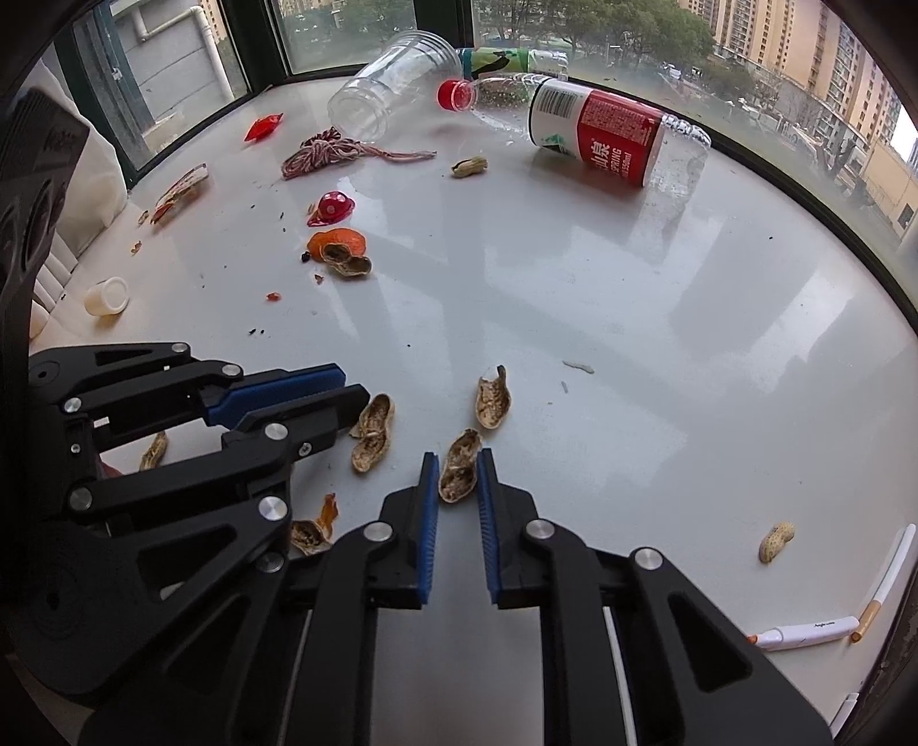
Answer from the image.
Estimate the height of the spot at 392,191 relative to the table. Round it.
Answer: 0 inches
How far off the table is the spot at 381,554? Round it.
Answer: 2 inches
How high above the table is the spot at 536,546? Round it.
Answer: 2 inches
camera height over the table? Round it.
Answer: 5 inches
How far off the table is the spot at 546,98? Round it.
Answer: 2 inches
